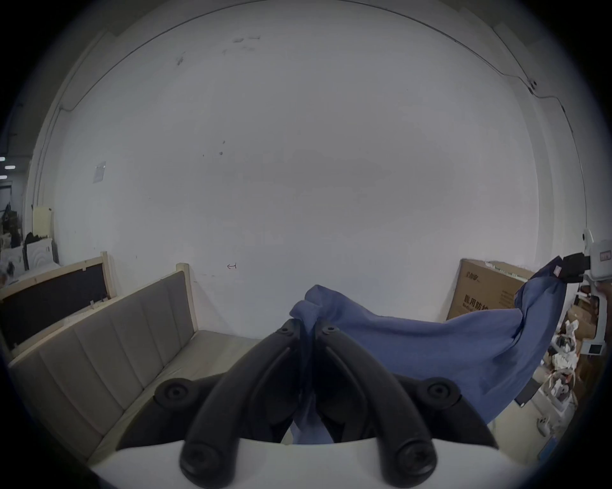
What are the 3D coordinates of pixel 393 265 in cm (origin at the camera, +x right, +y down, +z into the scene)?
(42.5, 9.8, 81.9)

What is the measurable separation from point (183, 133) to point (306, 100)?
0.690m

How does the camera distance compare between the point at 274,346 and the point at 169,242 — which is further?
the point at 169,242

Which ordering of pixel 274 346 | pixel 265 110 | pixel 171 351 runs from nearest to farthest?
pixel 274 346 → pixel 171 351 → pixel 265 110

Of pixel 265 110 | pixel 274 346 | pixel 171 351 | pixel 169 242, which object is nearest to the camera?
pixel 274 346

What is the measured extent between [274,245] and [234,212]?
246 mm

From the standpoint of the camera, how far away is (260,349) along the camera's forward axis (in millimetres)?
74

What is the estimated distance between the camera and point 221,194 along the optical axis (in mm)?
780

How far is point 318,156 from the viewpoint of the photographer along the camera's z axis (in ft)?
2.463

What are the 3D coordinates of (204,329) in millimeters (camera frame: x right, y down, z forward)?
(-595, 495, 883)

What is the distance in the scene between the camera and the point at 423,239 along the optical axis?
79.8 cm

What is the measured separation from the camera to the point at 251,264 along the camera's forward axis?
0.826m

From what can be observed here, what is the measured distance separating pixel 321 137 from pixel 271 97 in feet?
1.153

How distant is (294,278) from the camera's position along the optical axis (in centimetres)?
83.3

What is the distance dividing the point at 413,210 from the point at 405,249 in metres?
0.193

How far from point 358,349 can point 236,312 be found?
0.933 meters

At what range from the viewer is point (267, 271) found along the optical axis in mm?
830

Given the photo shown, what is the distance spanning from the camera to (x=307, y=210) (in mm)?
788

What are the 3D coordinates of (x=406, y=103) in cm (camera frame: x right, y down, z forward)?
(54.6, -77.6, 68.7)

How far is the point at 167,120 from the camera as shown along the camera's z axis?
0.715 metres

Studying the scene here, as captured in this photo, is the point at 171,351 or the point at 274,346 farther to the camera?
the point at 171,351

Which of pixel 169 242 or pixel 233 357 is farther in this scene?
pixel 169 242

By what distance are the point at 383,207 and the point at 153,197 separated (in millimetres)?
1243
